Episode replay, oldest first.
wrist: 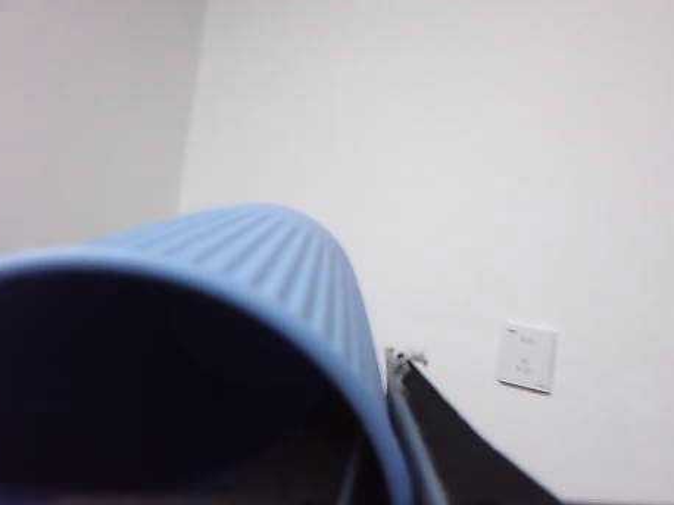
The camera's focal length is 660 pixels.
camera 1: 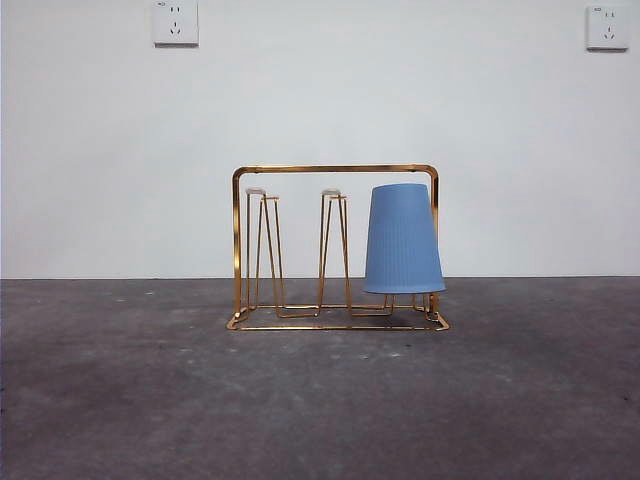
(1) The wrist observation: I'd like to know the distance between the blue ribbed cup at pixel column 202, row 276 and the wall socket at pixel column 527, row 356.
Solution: 924 millimetres
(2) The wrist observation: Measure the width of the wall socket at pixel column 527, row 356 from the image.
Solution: 86 millimetres
